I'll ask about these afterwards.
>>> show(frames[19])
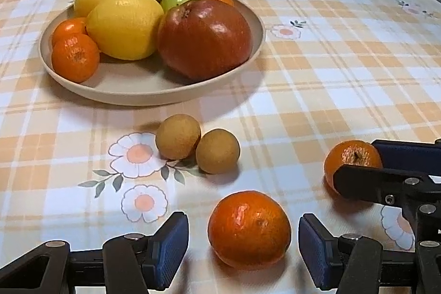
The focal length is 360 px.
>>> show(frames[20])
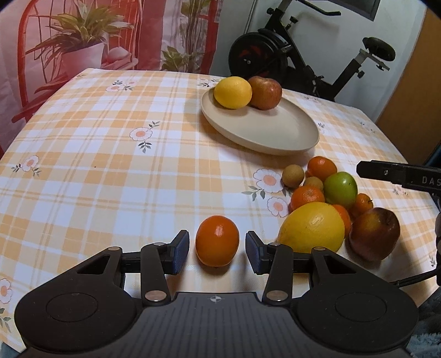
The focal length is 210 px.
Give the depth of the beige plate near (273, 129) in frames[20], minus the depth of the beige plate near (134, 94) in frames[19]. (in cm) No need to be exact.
9 cm.
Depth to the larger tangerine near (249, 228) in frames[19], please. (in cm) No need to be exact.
16 cm.
